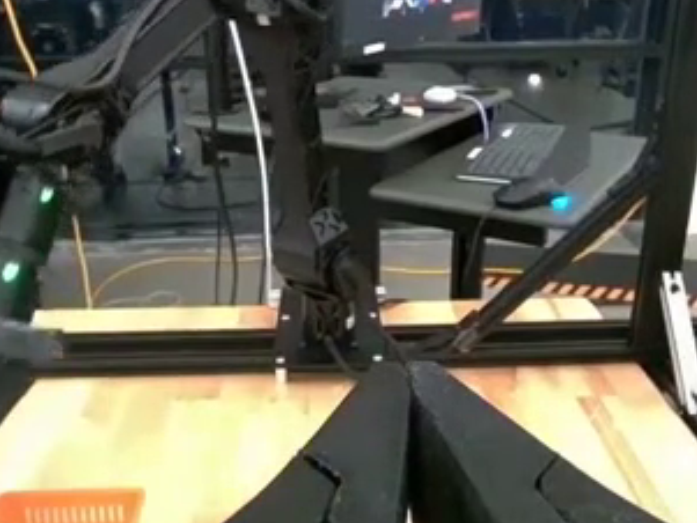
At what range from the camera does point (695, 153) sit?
0.74 metres

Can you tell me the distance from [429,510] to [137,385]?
783 mm

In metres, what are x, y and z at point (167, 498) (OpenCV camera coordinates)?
(-0.157, 0.206, 0.647)

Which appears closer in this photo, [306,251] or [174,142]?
[306,251]

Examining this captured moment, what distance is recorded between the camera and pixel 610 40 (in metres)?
3.47

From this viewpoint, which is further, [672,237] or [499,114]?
[499,114]

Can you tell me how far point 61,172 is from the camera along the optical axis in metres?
0.53

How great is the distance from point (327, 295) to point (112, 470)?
0.28m

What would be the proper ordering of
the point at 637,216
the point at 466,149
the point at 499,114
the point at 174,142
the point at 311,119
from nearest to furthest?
the point at 311,119 → the point at 637,216 → the point at 466,149 → the point at 499,114 → the point at 174,142

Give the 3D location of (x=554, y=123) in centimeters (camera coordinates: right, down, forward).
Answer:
(41.7, -27.9, 152.4)

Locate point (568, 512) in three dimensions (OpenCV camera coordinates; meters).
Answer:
(0.018, 0.021, 0.063)

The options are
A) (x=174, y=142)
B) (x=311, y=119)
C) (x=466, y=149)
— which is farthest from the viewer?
(x=174, y=142)

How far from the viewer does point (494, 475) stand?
70 millimetres

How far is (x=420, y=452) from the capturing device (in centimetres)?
8.6

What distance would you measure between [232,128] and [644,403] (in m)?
0.78

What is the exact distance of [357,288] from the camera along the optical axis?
31.56 inches

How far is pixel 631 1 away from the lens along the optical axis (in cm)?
343.4

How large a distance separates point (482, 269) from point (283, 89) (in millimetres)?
624

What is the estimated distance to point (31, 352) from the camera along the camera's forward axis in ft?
1.59

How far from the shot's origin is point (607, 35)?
348.8 centimetres

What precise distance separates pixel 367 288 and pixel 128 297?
210.1 cm

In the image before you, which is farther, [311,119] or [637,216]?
[637,216]

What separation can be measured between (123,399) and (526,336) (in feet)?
1.51
